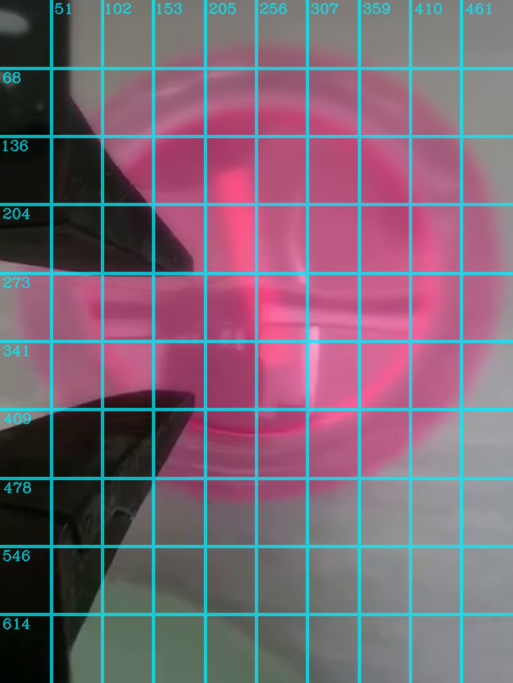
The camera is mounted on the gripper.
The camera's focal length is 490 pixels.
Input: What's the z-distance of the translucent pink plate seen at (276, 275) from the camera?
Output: Estimated at 17.1 centimetres.
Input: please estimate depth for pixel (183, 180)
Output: It's 18.0 centimetres away.
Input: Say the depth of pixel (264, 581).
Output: I'd estimate 15.6 centimetres.
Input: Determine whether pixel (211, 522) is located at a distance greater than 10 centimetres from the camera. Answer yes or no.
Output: yes
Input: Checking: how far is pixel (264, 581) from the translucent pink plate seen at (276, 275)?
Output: Roughly 9.7 centimetres in a straight line.
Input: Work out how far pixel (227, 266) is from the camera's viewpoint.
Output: 17.2 centimetres from the camera.
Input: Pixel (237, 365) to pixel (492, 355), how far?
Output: Best guess: 8.5 centimetres.
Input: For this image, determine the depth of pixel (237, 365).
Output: I'd say 16.6 centimetres.
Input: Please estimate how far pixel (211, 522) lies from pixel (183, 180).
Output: They're about 12.0 centimetres apart.
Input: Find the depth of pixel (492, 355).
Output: Maybe 16.4 centimetres.
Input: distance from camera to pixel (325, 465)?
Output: Looks like 16.0 centimetres.
